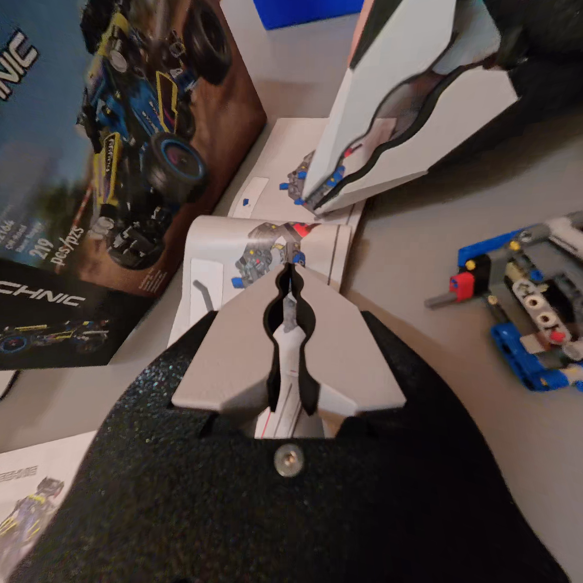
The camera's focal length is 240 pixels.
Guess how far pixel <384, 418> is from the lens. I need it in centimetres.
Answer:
6.1
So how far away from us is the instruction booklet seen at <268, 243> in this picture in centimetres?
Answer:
15.6
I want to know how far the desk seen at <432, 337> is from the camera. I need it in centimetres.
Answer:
14.3
